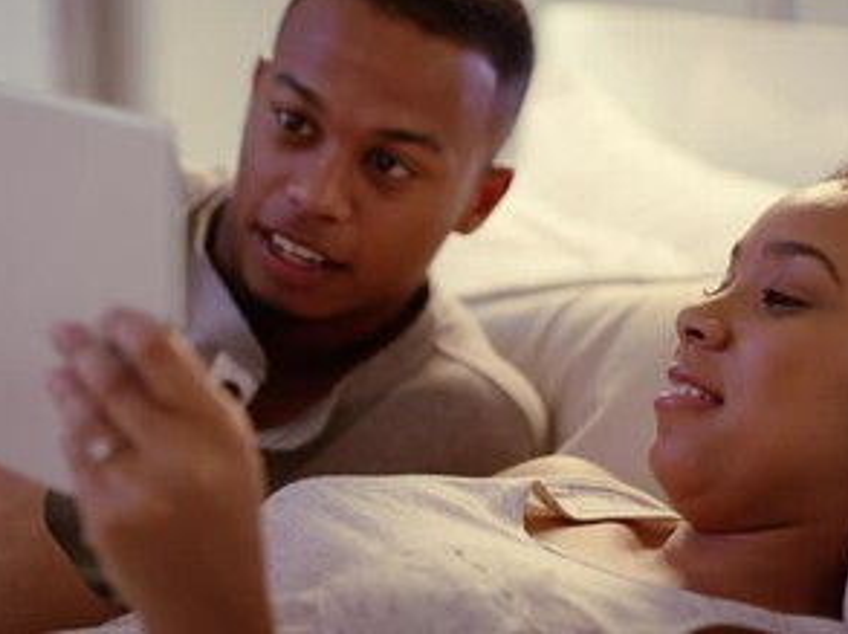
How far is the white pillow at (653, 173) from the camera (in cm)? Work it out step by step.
Edge pixels: (536, 74), (768, 206)
Actual size ~ 26.8 cm
Size in pixels = sqrt((768 - 536)**2 + (206 - 74)**2) = 267 px
Focal length ~ 1980 px
Depth = focal length * actual size / size in pixels = 1980 * 26.8 / 267 = 198.7 cm
